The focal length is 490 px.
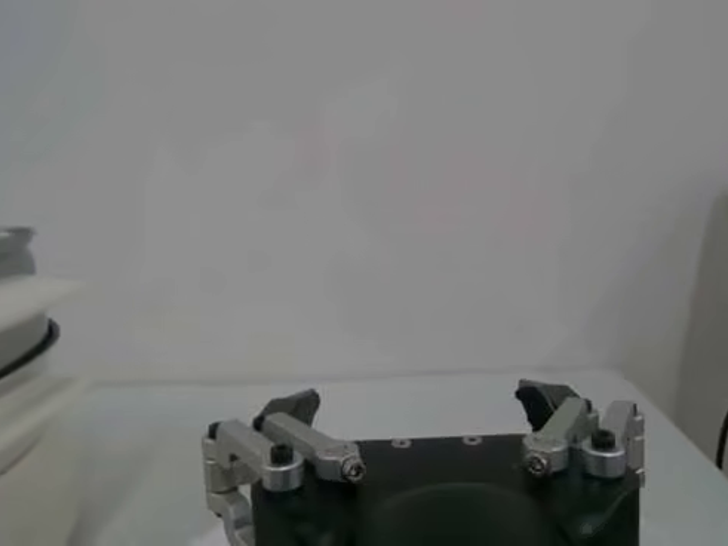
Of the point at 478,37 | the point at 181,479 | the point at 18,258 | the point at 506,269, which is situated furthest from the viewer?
the point at 506,269

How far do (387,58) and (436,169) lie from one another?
4.94 inches

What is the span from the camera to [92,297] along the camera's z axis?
0.612 metres

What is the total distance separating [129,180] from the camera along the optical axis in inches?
22.59

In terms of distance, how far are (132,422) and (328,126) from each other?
0.382 metres

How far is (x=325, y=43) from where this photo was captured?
516 mm

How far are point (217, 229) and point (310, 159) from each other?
138 mm

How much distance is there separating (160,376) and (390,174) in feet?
1.264

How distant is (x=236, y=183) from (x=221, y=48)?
0.141 metres

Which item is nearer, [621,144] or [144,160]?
[621,144]

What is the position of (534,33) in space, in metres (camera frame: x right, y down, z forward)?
(0.174, -0.244, 0.490)

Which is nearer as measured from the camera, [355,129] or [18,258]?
[18,258]

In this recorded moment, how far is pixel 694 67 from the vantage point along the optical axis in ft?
1.575

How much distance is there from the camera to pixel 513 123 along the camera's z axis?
1.687 feet

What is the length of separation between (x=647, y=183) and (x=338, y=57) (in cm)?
35.8

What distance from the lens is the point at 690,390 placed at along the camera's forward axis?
1.830 feet

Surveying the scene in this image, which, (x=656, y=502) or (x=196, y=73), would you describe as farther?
(x=196, y=73)

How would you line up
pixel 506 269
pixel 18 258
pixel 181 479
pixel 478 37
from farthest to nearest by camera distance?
pixel 506 269 > pixel 478 37 > pixel 181 479 > pixel 18 258

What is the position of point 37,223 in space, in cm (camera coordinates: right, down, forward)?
(-38.3, -5.8, 59.6)

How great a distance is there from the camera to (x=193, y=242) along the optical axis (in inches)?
23.06

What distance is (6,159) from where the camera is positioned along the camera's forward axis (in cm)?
58.1

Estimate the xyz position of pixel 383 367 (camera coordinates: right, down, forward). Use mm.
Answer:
(25, 116, 603)

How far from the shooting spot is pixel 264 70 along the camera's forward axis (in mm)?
529
